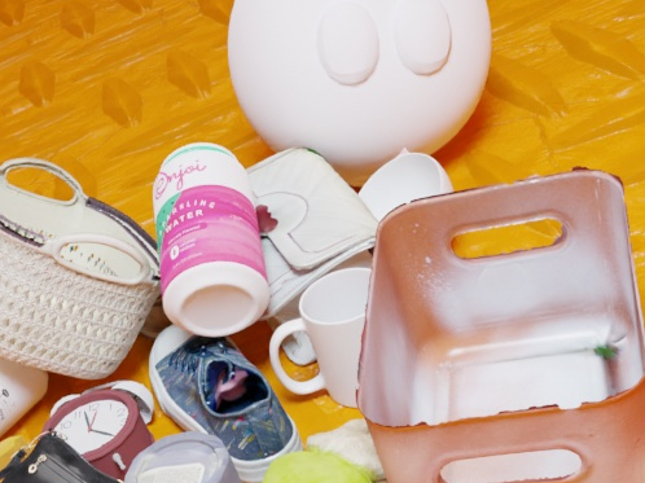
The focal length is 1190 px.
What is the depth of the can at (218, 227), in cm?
101.9
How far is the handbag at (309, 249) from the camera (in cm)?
108.8
